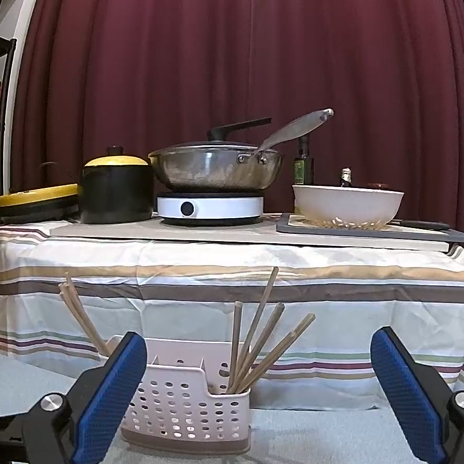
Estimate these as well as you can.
**the depth at the striped cloth?
A) 48 centimetres B) 100 centimetres**
A

**Distance from camera: which is greater, the pale perforated utensil holder or the white bowl?
A) the pale perforated utensil holder B) the white bowl**
B

**distance from the striped cloth seen at (447, 309) to the pale perforated utensil holder seen at (175, 413)?
A) 145 centimetres B) 26 centimetres C) 82 centimetres D) 46 centimetres**
D

**Please estimate the real-world length of the white bowl, taking its longest visible dimension.
A) 21 centimetres B) 15 centimetres**
A

